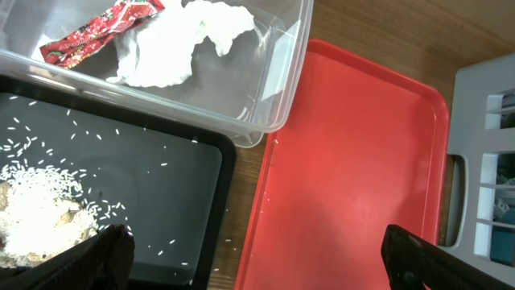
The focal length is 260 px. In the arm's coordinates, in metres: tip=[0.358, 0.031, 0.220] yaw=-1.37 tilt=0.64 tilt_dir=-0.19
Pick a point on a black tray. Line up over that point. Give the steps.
Black tray: at (172, 197)
Going straight down, the gripper lands at: (204, 196)
Gap right in the image ≈ -0.037 m
Gap up in the image ≈ -0.001 m
Image right, in the arm's axes = (cos(yaw), sin(yaw)) = (cos(-1.37), sin(-1.37)) = (0.199, -0.980)
Image up, in the arm's axes = (-sin(yaw), cos(yaw)) = (0.980, 0.199)
Move = gap right * image right + gap up * image up = -0.037 * (0.199, -0.980) + (-0.001) * (0.980, 0.199) = (-0.008, 0.036) m
New position = tip + move = (0.358, 0.031) + (-0.008, 0.036) = (0.350, 0.067) m
Distance to move = sqrt((-0.008)^2 + 0.036^2) = 0.037 m
Lined up already (within 0.02 m)? 0.037 >= 0.02, so no
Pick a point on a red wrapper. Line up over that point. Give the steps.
Red wrapper: at (67, 51)
Going straight down, the gripper lands at: (204, 196)
Gap right in the image ≈ -0.146 m
Gap up in the image ≈ 0.148 m
Image right, in the arm's axes = (cos(yaw), sin(yaw)) = (cos(-1.37), sin(-1.37)) = (0.199, -0.980)
Image up, in the arm's axes = (-sin(yaw), cos(yaw)) = (0.980, 0.199)
Move = gap right * image right + gap up * image up = -0.146 * (0.199, -0.980) + 0.148 * (0.980, 0.199) = (0.116, 0.173) m
New position = tip + move = (0.358, 0.031) + (0.116, 0.173) = (0.474, 0.204) m
Distance to move = sqrt(0.116^2 + 0.173^2) = 0.208 m
Lined up already (within 0.02 m)? 0.208 >= 0.02, so no
